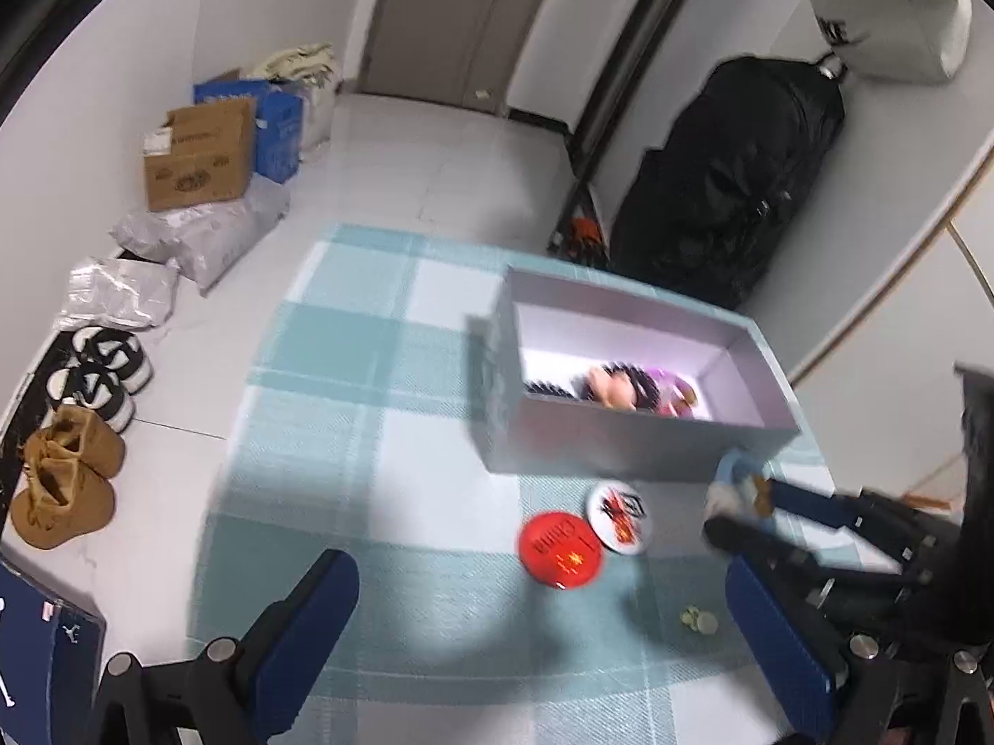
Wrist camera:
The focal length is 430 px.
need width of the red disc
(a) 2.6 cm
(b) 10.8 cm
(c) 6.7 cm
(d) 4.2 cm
d

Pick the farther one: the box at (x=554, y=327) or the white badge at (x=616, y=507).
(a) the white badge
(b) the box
b

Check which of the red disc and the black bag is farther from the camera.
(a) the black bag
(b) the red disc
a

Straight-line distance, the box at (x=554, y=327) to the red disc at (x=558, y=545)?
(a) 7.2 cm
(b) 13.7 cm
b

